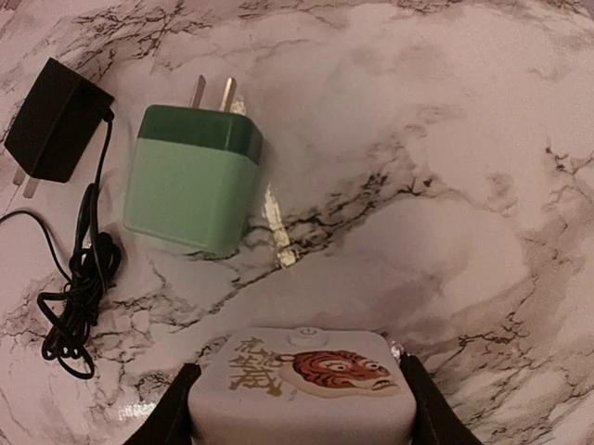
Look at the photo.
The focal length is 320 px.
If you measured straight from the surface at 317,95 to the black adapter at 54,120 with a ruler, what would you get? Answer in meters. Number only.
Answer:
0.111
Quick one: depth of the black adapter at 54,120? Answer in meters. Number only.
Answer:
0.105
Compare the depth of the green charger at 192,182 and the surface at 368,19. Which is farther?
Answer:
surface at 368,19
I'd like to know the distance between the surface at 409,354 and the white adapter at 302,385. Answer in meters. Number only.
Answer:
0.064
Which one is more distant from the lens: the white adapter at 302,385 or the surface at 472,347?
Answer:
surface at 472,347
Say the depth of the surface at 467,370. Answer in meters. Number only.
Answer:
0.111
